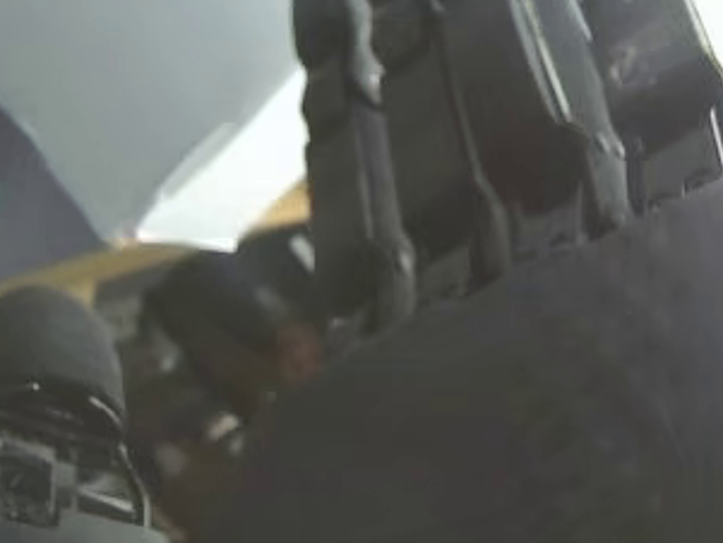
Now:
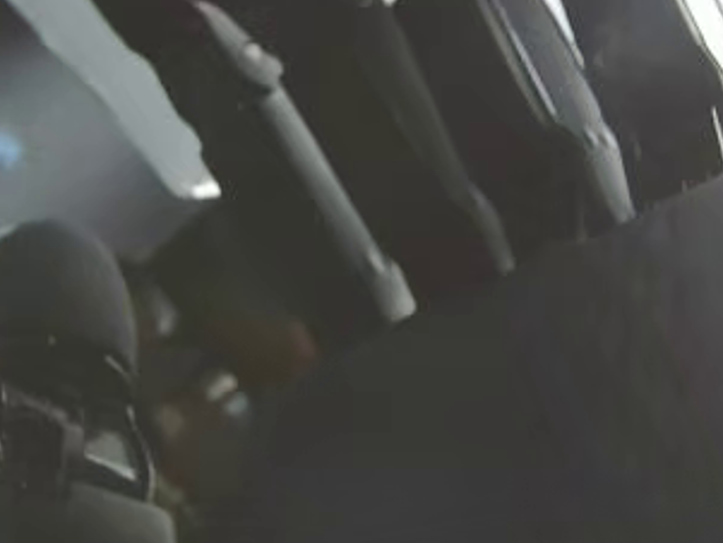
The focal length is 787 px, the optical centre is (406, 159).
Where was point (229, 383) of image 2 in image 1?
[231, 422]
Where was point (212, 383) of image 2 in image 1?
[214, 423]
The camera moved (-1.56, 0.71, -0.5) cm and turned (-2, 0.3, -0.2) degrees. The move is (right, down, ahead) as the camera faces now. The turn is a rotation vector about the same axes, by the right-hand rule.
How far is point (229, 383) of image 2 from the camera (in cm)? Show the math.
Match in image 1: (231, 422)
Lens distortion: small
Without the rotation = (231, 422) rotated by (2, -0.3, 0.2) degrees = (228, 391)
Parallax in y = 391 - 383 = 8 px, too small to triangulate
Depth: about 231.0 cm
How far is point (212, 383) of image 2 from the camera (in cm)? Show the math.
Match in image 1: (214, 423)
Lens distortion: small
Without the rotation = (214, 423) rotated by (2, -0.3, 0.2) degrees = (211, 392)
Parallax in y = 392 - 383 = 9 px, too small to triangulate
Depth: about 231.5 cm
